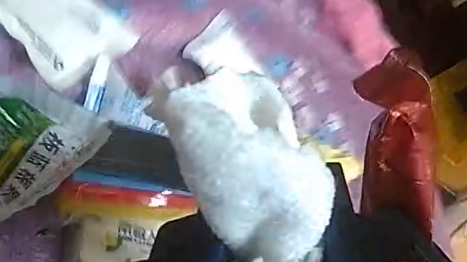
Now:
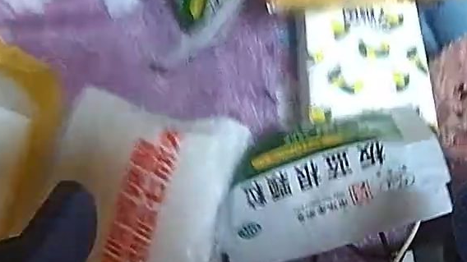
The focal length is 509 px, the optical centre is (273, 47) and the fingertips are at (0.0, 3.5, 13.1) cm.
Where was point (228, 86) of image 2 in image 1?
out of view
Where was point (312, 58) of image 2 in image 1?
out of view
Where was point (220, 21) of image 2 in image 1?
[13, 210]
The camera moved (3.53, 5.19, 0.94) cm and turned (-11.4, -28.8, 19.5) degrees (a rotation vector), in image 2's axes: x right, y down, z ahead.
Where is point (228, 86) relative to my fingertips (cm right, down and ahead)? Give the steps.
In image 1: out of view, so can't triangulate
Estimated depth ≈ 20.9 cm
Right of the camera = (x - centre x) · depth / focal length = (228 - 273) · 20.9 / 509 = -1.8 cm
Down from the camera = (y - centre y) · depth / focal length = (86 - 47) · 20.9 / 509 = 1.6 cm
From the fingertips = (right, down, depth) - fingertips = (-1.8, 1.6, 20.9) - (0.0, 3.5, 13.1) = (-1.8, -1.9, 7.8) cm
Between the fingers? no
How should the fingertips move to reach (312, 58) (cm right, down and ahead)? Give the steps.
In image 1: out of view, so can't triangulate
Estimated depth ≈ 20.3 cm
Right of the camera = (x - centre x) · depth / focal length = (312 - 273) · 20.3 / 509 = 1.6 cm
Down from the camera = (y - centre y) · depth / focal length = (58 - 47) · 20.3 / 509 = 0.4 cm
From the fingertips = (right, down, depth) - fingertips = (1.6, 0.4, 20.3) - (0.0, 3.5, 13.1) = (1.6, -3.1, 7.2) cm
Between the fingers? no
